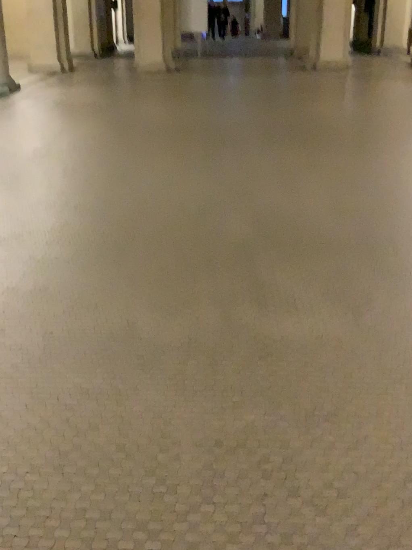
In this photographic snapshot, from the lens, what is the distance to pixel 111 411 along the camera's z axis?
2481 mm

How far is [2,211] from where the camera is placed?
4776 mm

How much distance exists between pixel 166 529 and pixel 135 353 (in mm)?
1028

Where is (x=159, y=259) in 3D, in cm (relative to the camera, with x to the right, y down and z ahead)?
(-28, -9, 388)

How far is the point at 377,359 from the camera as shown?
2818 mm

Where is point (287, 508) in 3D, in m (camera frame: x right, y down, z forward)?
(0.25, 0.72, 2.03)

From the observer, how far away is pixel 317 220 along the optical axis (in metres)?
4.52

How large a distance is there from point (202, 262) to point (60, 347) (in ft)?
3.90

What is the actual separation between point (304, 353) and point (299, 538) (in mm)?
1051

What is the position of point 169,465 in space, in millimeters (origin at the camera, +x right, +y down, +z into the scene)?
(-126, 642, 2201)

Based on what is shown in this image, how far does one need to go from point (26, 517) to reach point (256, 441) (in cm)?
81

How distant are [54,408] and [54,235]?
6.58 feet

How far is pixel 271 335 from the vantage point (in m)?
3.02

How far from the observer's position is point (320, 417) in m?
2.45

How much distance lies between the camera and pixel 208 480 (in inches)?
84.1

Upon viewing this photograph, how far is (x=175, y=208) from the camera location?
4800 millimetres

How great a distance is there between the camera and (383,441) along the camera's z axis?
2318mm
